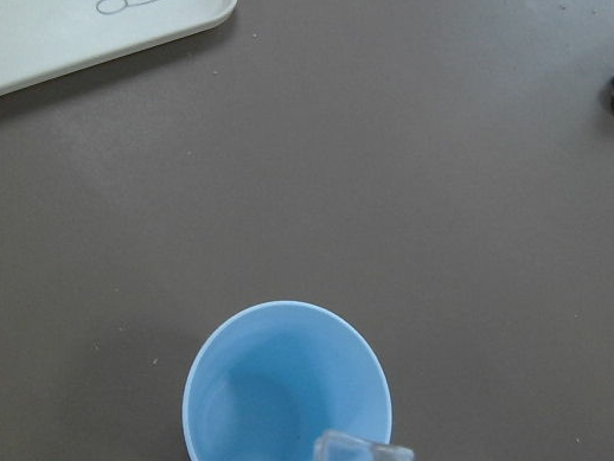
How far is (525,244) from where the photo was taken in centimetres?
35.6

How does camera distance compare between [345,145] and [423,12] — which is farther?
[423,12]

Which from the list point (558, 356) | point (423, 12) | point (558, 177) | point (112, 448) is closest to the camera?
point (112, 448)

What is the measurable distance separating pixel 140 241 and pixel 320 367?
12.0 cm

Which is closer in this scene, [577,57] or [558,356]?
[558,356]

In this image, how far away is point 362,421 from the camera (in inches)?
8.41

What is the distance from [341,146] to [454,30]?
15.0cm

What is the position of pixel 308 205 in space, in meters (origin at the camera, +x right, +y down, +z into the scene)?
(0.001, -0.015, 0.324)

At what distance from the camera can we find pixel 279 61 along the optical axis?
1.183ft

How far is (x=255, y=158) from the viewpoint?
1.072 feet

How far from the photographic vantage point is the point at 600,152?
40.8cm

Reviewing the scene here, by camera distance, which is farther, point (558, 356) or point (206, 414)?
point (558, 356)

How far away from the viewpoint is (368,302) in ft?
1.015

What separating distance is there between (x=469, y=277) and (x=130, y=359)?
19.9 cm

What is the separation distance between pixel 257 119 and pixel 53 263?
0.469 feet

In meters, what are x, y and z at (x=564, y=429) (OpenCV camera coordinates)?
(0.147, 0.113, 0.311)

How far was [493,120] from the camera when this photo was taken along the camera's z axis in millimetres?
391

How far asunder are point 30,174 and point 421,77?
0.847ft

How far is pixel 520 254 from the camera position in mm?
352

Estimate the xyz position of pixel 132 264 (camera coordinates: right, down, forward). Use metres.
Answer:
(-0.089, 0.018, 0.282)

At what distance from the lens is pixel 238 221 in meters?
0.308

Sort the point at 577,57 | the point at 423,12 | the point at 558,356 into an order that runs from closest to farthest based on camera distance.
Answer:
1. the point at 558,356
2. the point at 423,12
3. the point at 577,57

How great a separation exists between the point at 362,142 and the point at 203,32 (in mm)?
123
